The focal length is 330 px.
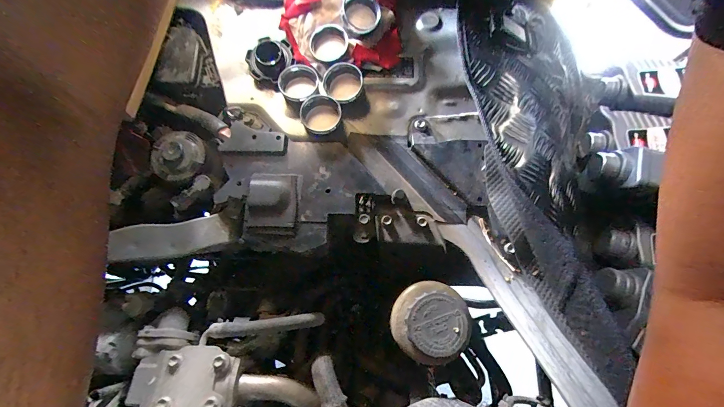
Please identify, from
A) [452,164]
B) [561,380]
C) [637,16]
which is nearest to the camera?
[561,380]

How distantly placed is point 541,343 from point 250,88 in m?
0.46

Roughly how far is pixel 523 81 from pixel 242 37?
39.3cm

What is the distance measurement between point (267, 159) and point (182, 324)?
216 mm

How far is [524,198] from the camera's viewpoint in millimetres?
343

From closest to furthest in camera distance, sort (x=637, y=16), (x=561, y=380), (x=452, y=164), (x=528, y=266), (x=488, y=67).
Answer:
(x=561, y=380)
(x=528, y=266)
(x=452, y=164)
(x=488, y=67)
(x=637, y=16)

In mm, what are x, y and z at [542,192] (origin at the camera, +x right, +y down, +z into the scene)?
(211, -13, 383)

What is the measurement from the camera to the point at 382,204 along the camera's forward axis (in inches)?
15.29

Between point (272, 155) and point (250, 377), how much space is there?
251 mm

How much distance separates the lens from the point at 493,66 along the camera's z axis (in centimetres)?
43.9

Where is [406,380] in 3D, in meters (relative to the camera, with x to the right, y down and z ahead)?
(0.057, 0.226, 0.418)

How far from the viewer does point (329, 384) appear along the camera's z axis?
0.34 metres

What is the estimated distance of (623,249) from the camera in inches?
19.31

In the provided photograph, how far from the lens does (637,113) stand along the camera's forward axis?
56.0 centimetres

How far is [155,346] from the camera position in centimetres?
34.9

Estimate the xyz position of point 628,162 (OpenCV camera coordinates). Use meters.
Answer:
(0.372, -0.057, 0.458)

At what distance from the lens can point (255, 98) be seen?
17.51 inches

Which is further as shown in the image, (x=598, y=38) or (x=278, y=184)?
(x=598, y=38)

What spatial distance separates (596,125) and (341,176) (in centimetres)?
48.4

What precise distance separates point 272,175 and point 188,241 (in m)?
0.12

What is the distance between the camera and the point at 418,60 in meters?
0.45

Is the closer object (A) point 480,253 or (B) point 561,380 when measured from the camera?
(B) point 561,380

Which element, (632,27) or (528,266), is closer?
(528,266)
